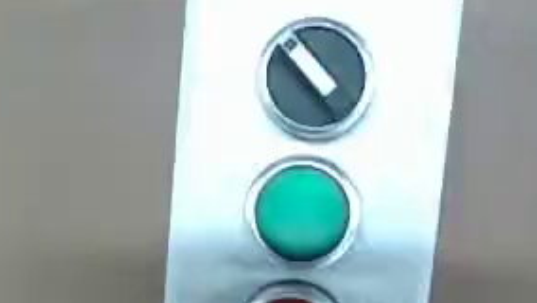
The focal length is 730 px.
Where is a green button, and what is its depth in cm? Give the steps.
Position in the image: (301, 211)
Edges: (302, 165), (302, 262)
Size in the image = 262 - 165 = 97 px
Physical size ~ 2.4 cm
Distance = focal length * physical size / size in the image = 730 * 2.4 / 97 = 18.1 cm
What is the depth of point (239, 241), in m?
0.19
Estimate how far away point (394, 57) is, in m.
0.19
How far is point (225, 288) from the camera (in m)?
0.19
